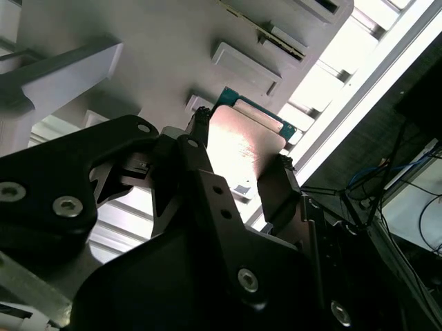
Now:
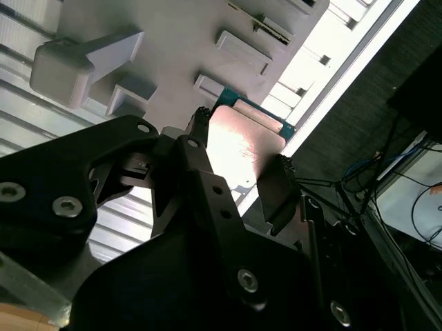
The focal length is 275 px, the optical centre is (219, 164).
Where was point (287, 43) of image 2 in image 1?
[301, 59]
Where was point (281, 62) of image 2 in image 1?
[292, 80]
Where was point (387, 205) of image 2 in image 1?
[393, 215]
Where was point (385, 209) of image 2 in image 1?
[392, 219]
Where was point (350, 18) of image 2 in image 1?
[377, 26]
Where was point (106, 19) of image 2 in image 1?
[76, 28]
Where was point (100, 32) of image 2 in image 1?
[70, 43]
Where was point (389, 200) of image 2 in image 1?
[396, 209]
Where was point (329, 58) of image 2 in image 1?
[349, 75]
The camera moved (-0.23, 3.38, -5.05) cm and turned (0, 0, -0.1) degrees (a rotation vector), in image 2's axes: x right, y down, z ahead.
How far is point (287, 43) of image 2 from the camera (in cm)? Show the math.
In image 1: (301, 59)
Lens distortion: small
With the camera's turn undone = (301, 59) rotated by (0, 0, 0.1) degrees = (301, 59)
Parallax in y = 59 - 43 = 16 px
Pixels from centre = 59 - 164 = -105 px
Depth = (focal length · move down - pixels from centre · move ahead) / parallax = (275 · 3.38 - (-105) · (-5.05)) / 16 = (929.5 - 530.25) / 16 = 399.25 / 16 = 25.0 cm
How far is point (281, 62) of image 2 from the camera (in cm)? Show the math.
In image 1: (292, 80)
Lens distortion: small
With the camera's turn undone = (292, 80) rotated by (0, 0, 0.1) degrees = (292, 80)
Parallax in y = 80 - 62 = 18 px
Pixels from centre = 80 - 164 = -84 px
Depth = (focal length · move down - pixels from centre · move ahead) / parallax = (275 · 3.38 - (-84) · (-5.05)) / 18 = (929.5 - 424.2) / 18 = 505.3 / 18 = 28.1 cm
